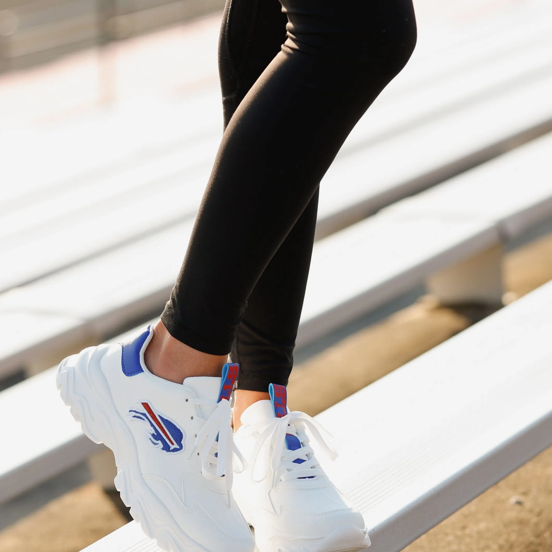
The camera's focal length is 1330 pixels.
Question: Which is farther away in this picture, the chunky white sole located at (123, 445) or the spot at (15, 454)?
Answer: spot at (15, 454)

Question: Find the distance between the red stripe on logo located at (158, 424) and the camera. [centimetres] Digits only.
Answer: 129.8

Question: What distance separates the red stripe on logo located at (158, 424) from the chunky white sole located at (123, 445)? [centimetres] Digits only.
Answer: 4.6

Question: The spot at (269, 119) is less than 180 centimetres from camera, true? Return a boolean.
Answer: True

